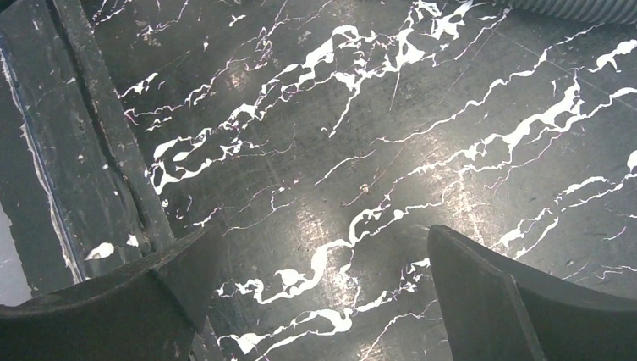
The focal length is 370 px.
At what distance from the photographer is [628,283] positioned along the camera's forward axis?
9.10 inches

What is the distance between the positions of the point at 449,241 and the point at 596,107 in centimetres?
20.6

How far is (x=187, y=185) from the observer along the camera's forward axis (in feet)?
1.033

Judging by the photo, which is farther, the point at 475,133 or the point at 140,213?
the point at 140,213

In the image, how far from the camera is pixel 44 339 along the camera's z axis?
0.188ft

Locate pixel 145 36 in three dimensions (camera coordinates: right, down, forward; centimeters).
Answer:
(-15.9, -13.1, 34.0)

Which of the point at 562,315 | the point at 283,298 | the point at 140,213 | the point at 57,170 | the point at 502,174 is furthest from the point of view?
the point at 57,170

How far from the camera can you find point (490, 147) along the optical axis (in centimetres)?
26.0

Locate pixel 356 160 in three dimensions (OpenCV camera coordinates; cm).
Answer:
(2.9, -1.5, 28.2)

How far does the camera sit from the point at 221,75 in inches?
12.48

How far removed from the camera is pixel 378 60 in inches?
11.23

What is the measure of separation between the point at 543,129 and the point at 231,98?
0.242 metres

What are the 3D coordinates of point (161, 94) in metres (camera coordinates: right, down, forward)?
(-0.139, -0.076, 0.330)

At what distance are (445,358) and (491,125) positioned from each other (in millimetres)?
169

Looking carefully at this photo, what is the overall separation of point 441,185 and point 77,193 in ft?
1.061

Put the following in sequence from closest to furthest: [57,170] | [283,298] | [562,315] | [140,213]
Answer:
1. [562,315]
2. [283,298]
3. [140,213]
4. [57,170]

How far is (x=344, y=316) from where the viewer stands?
0.273 m

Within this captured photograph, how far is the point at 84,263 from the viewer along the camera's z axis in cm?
33.4

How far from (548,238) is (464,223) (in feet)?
0.183

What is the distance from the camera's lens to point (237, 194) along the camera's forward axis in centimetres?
30.3

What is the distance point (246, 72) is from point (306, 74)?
0.173 ft

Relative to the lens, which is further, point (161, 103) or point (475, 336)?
point (161, 103)

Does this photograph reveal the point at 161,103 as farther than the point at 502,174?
Yes
